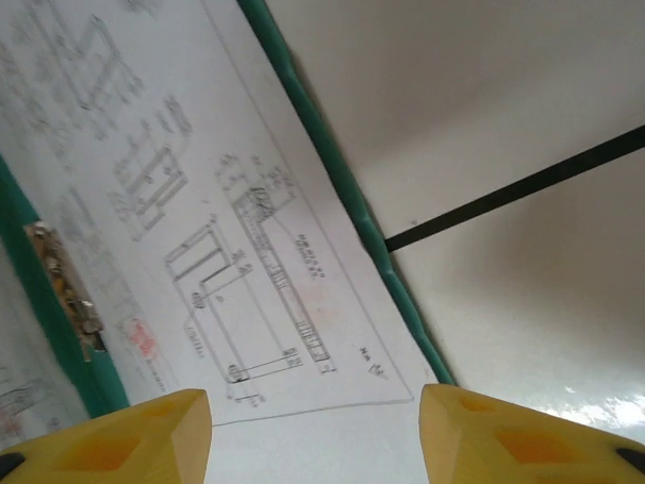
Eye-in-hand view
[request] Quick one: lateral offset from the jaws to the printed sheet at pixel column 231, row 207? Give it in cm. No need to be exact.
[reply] About 3 centimetres to the left.
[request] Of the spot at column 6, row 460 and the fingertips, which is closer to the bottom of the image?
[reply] The spot at column 6, row 460 is nearer the bottom of the image than the fingertips.
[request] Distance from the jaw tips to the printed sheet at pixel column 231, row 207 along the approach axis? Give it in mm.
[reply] I'd say 78 millimetres.
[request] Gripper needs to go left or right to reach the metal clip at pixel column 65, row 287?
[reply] Left, as far as I can tell.
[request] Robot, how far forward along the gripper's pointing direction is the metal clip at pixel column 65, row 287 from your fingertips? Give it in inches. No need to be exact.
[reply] 6 inches in the pointing direction.
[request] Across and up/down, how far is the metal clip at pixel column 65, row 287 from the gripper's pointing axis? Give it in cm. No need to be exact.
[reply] Move the gripper 15 centimetres to the left and 6 centimetres down.
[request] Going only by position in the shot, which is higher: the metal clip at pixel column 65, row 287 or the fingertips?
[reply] In the shot, the metal clip at pixel column 65, row 287 appears higher than the fingertips.
